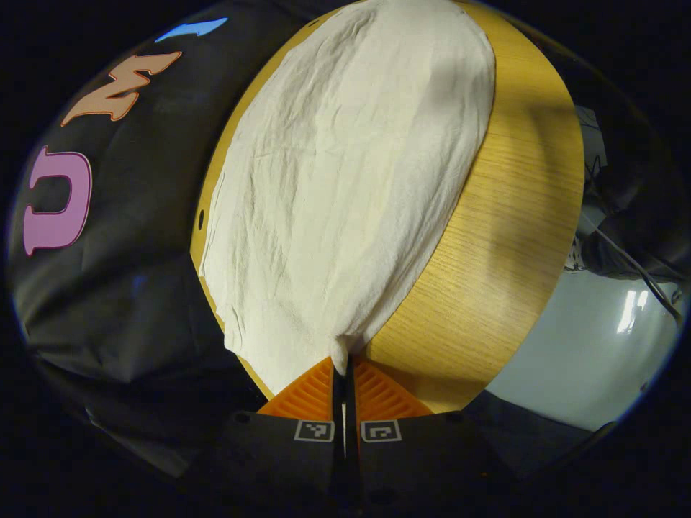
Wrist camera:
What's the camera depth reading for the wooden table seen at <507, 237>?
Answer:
approx. 7 centimeters
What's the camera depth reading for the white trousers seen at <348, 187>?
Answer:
approx. 13 centimeters
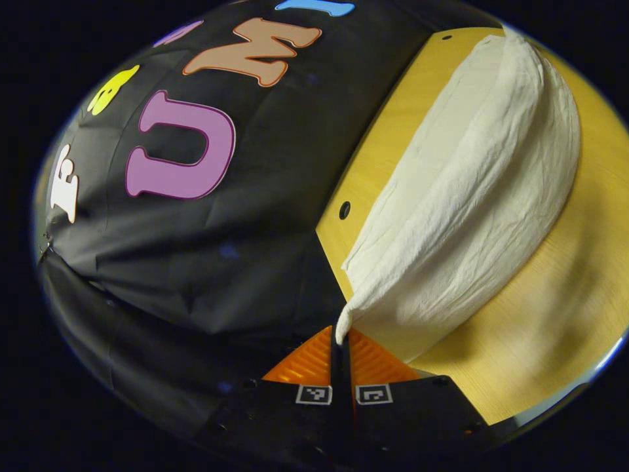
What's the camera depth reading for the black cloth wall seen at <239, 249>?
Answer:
approx. 58 centimeters
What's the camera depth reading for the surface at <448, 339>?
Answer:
approx. 17 centimeters
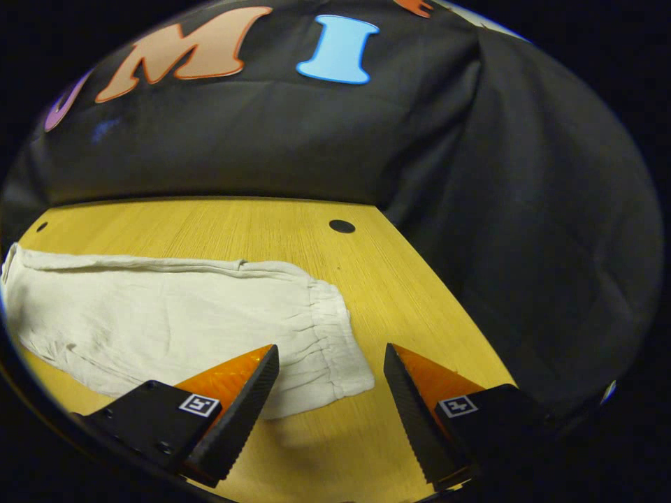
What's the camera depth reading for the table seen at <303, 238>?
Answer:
approx. 38 centimeters
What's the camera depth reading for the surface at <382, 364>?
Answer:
approx. 18 centimeters
